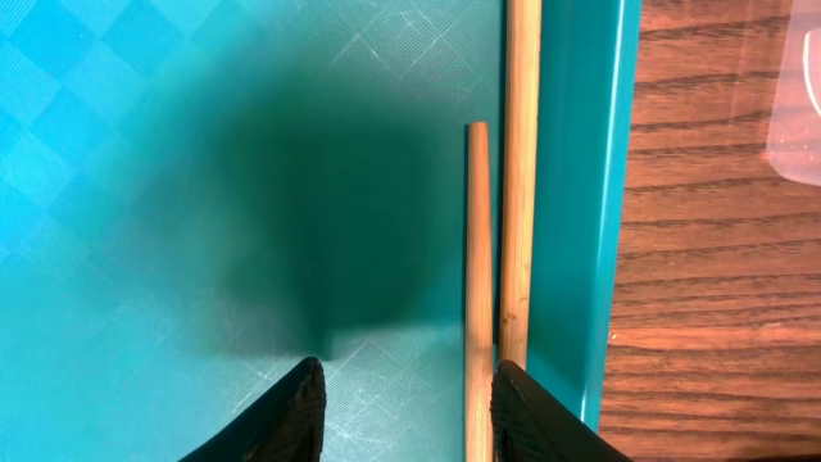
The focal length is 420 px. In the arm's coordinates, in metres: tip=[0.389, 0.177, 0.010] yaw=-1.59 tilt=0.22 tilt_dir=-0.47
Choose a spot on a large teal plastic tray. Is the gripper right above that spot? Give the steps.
Large teal plastic tray: at (153, 128)
Going straight down, the gripper lands at: (400, 348)
Gap right in the image ~ -0.056 m
Gap up in the image ~ 0.056 m
Image right, in the arm's axes = (cos(yaw), sin(yaw)) = (cos(-1.59), sin(-1.59)) = (-0.019, -1.000)
Image up, in the arm's axes = (-sin(yaw), cos(yaw)) = (1.000, -0.019)
Move = gap right * image right + gap up * image up = -0.056 * (-0.019, -1.000) + 0.056 * (1.000, -0.019) = (0.057, 0.055) m
Goal = tip + move = (0.389, 0.177) + (0.057, 0.055) = (0.446, 0.232) m
Length of the move = sqrt(0.057**2 + 0.055**2) = 0.079 m
Lined up (within 0.02 m)? 0.079 >= 0.02, so no
